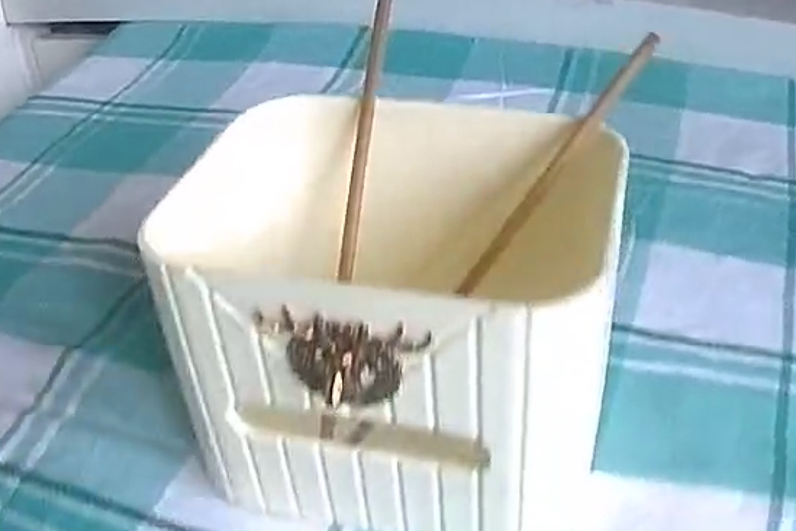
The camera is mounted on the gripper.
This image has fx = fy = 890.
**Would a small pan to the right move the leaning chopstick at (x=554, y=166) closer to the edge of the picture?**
no

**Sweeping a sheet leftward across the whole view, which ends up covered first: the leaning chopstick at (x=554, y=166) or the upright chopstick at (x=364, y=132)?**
the leaning chopstick

